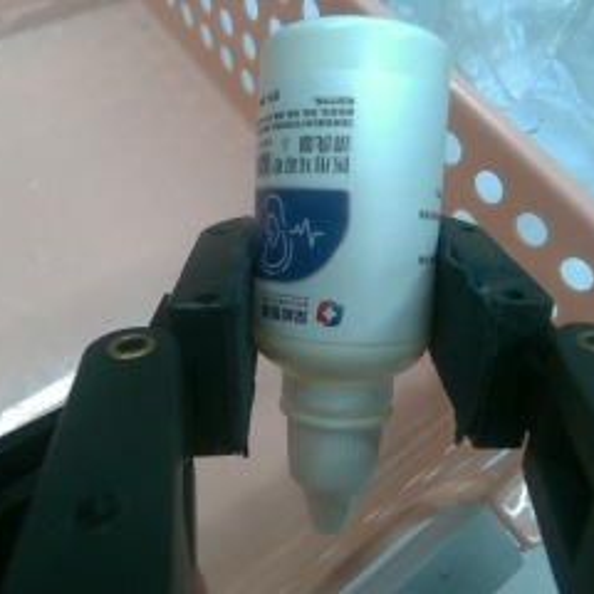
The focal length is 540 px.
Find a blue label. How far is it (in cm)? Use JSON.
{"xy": [300, 216], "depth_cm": 8.8}
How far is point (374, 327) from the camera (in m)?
0.088
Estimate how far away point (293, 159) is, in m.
0.088
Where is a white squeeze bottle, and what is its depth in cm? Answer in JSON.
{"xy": [355, 68], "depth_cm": 8.3}
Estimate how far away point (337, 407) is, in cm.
9.3
